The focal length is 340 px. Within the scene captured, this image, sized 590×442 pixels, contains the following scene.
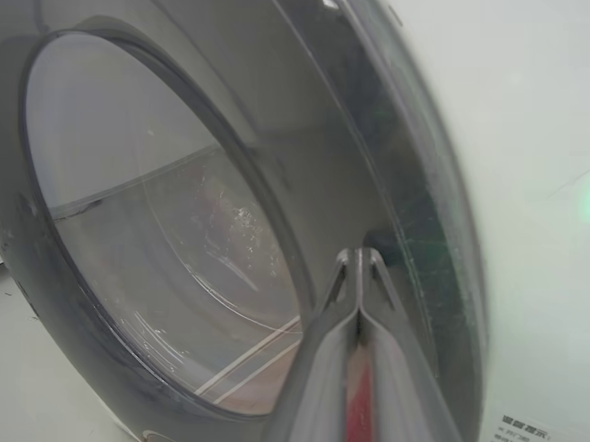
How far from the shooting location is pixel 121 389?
334 mm

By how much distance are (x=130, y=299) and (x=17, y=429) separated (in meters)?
0.490

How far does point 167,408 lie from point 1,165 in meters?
0.241

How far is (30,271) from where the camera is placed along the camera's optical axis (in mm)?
340

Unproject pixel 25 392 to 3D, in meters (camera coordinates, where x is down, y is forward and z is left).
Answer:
(0.323, 0.672, 0.506)

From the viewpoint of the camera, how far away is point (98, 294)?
0.347 meters

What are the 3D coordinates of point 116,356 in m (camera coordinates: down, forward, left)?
(0.129, 0.338, 0.168)

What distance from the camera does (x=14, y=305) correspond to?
90.5cm

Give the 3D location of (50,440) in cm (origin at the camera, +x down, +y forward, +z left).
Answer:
(36.5, 58.1, 40.8)

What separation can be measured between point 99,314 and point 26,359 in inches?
22.68

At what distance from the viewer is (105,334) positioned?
0.343 m

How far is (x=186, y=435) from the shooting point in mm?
295

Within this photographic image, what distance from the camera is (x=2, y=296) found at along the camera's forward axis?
938mm

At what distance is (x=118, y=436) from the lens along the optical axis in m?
0.579

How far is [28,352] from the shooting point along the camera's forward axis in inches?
30.01

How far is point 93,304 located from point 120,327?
3.3cm

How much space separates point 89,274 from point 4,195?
9.1cm

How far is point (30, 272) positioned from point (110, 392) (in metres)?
0.135
